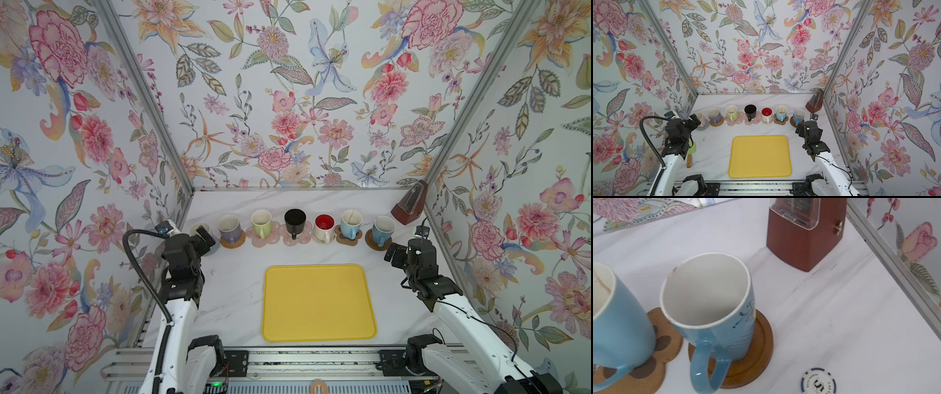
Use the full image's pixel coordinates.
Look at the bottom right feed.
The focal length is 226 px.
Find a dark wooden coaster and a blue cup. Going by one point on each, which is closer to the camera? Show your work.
Dark wooden coaster: pixel (757, 354), depth ≈ 27.8 cm
Blue cup: pixel (708, 297), depth ≈ 25.1 cm
Comparison: 25.1 < 27.8
Closer: blue cup
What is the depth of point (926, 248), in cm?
35.2
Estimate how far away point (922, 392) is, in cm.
25.1
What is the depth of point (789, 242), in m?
0.330
